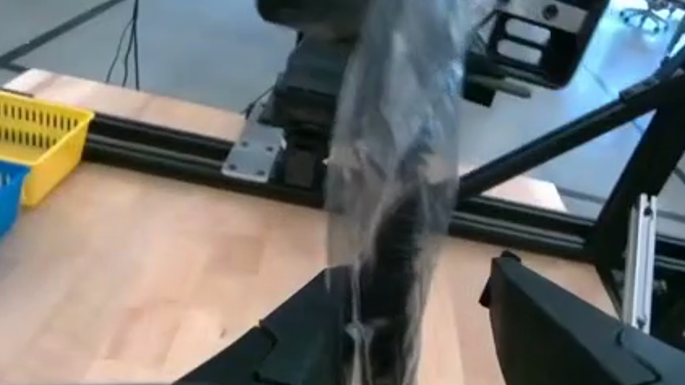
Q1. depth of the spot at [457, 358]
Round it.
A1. 46cm.

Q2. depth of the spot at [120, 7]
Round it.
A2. 352cm.

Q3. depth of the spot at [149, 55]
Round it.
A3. 284cm.

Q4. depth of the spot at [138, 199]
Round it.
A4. 55cm.

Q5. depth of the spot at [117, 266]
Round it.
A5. 47cm.

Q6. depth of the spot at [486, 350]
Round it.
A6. 47cm.

